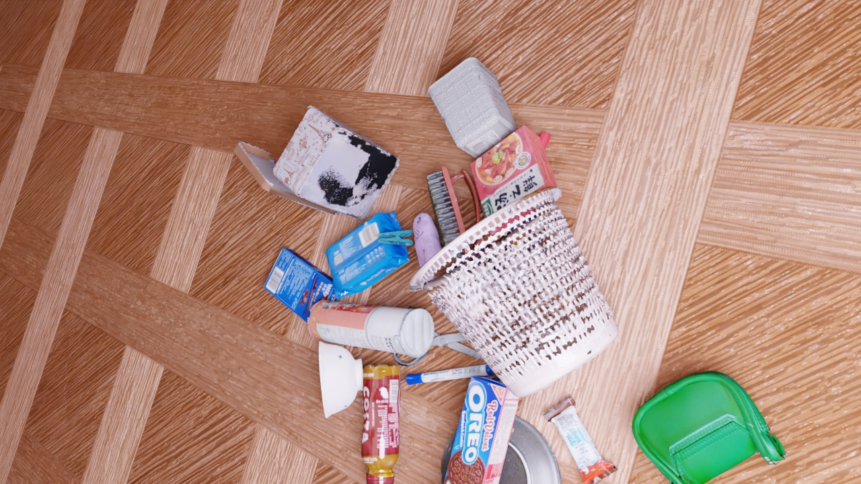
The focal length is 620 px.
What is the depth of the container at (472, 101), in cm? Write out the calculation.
Edges: (454, 67), (495, 145)
Real size across the view ≈ 13.2 cm
Apparent size = √((495 - 454)² + (145 - 67)²) = 88 px
Distance from the camera = focal length × real size / apparent size = 620 × 13.2 / 88 = 93.0 cm
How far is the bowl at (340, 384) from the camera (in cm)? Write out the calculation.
Edges: (325, 343), (328, 417)
Real size across the view ≈ 11.7 cm
Apparent size = √((328 - 325)² + (417 - 343)²) = 74 px
Distance from the camera = focal length × real size / apparent size = 620 × 11.7 / 74 = 98.0 cm
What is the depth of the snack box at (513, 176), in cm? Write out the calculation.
Edges: (472, 173), (550, 138)
Real size across the view ≈ 12.2 cm
Apparent size = √((550 - 472)² + (173 - 138)²) = 85 px
Distance from the camera = focal length × real size / apparent size = 620 × 12.2 / 85 = 89.0 cm
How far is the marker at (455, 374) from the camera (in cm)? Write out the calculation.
Edges: (405, 379), (491, 369)
Real size across the view ≈ 12.6 cm
Apparent size = √((491 - 405)² + (379 - 369)²) = 87 px
Distance from the camera = focal length × real size / apparent size = 620 × 12.6 / 87 = 89.8 cm
